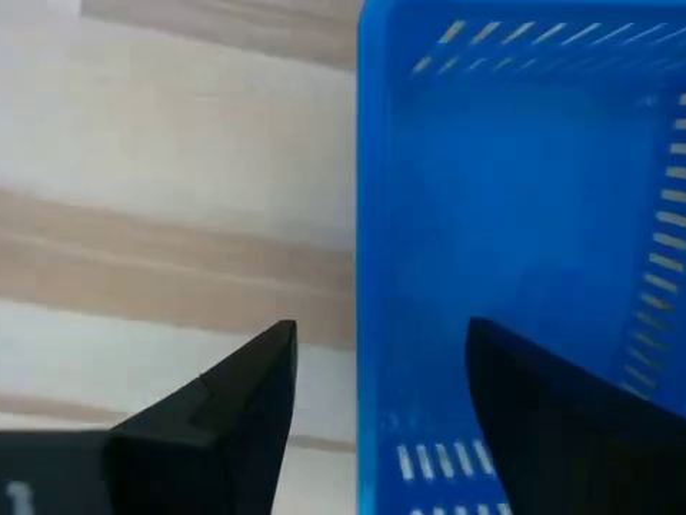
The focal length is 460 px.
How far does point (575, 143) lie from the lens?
5.80 inches

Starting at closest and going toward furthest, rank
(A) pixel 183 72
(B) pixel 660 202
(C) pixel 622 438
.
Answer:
(C) pixel 622 438 → (A) pixel 183 72 → (B) pixel 660 202

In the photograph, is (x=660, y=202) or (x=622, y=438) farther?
(x=660, y=202)

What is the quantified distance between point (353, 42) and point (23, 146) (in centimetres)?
10.1

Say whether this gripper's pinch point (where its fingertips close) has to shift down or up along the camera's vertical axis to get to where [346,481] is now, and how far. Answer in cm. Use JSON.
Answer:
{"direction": "down", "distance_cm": 7.1}

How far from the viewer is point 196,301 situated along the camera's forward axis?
6.11 inches

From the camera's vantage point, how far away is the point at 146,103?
0.438 ft

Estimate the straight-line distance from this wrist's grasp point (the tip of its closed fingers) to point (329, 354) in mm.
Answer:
61

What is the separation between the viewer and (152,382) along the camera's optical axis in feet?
0.540

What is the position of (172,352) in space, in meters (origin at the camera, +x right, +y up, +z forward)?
(-0.060, -0.033, 0.161)

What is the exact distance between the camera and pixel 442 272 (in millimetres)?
158

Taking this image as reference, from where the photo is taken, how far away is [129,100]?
0.437 feet

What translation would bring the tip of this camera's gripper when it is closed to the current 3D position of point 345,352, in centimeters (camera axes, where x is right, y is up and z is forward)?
(-0.9, -1.5, 5.7)

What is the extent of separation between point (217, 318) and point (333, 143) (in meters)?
0.070

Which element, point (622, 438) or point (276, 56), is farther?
point (276, 56)

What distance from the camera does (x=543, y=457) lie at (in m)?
0.073

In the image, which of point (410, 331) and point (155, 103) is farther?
point (410, 331)

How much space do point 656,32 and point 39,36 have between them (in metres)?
0.156

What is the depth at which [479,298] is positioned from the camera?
0.163 m

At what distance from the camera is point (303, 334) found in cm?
16.3

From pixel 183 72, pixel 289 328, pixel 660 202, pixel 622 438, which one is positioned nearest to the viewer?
pixel 622 438

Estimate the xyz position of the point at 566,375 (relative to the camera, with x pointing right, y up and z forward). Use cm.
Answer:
(3.7, -1.9, 7.6)

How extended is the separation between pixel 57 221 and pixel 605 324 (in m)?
0.190

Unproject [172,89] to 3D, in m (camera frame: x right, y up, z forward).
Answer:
(-0.049, 0.048, 0.133)

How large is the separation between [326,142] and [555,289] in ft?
0.311

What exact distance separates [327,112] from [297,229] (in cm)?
3.8

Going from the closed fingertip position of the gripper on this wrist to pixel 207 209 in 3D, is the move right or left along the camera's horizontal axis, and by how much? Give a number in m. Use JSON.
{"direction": "left", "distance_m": 0.052}
